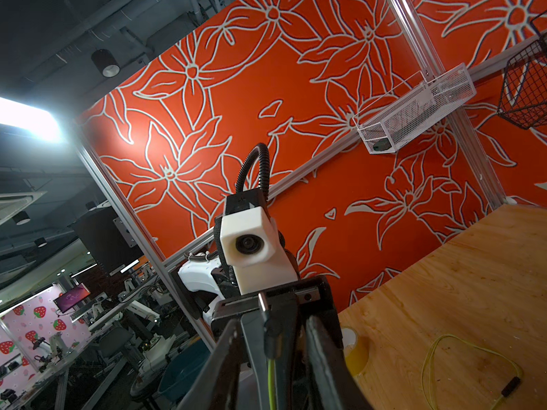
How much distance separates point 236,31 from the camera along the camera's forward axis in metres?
0.65

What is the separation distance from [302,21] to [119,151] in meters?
0.64

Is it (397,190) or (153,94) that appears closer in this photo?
(153,94)

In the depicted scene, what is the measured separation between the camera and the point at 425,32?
65.7 centimetres

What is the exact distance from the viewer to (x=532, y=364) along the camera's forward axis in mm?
368

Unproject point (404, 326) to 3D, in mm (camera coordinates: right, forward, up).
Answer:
(316, 558, -272)

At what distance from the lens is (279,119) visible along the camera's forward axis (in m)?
0.69

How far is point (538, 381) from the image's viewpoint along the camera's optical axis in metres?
0.35

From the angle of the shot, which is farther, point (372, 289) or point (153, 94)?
point (372, 289)

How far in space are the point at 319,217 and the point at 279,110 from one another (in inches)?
13.06

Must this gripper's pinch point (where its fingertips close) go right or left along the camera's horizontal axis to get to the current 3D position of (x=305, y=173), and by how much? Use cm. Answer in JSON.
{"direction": "right", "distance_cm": 9.7}

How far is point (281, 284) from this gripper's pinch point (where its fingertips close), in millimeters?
111

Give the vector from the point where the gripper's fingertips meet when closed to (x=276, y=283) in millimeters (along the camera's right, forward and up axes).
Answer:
(1, 111, -16)

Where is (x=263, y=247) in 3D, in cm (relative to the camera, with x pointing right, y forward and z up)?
(-0.8, 17.3, -2.9)

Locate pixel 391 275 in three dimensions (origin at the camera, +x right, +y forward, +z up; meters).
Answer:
(0.395, 0.771, -0.219)

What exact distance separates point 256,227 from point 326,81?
663 mm

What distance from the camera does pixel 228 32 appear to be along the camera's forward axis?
65.2 cm

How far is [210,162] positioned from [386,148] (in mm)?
507

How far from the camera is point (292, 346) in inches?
6.13

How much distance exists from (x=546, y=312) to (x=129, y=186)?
0.99m

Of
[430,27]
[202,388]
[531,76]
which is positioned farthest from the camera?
[430,27]

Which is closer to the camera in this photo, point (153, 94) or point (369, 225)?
point (153, 94)

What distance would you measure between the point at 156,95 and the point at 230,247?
2.189ft

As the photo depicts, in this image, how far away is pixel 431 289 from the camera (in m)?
0.60

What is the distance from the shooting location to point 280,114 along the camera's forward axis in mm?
689

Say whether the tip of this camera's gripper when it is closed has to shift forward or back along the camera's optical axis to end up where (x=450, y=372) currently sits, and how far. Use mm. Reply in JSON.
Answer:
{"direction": "forward", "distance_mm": 328}

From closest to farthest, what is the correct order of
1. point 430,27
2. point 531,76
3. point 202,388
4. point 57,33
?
point 202,388 < point 531,76 < point 430,27 < point 57,33
